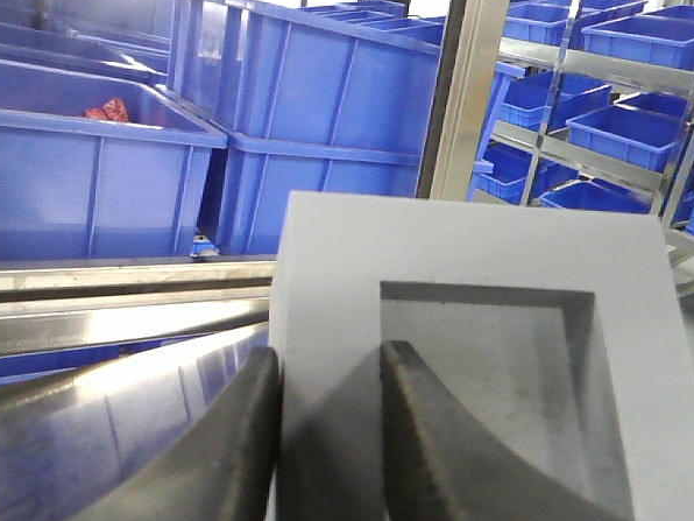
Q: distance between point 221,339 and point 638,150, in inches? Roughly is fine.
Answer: 93 inches.
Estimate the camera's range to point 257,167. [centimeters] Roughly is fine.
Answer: 74 centimeters.
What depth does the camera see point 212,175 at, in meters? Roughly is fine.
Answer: 0.77 meters.
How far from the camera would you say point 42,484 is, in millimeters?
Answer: 458 millimeters.
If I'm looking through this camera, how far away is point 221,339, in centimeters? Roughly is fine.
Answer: 67 centimeters.
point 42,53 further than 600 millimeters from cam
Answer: Yes.
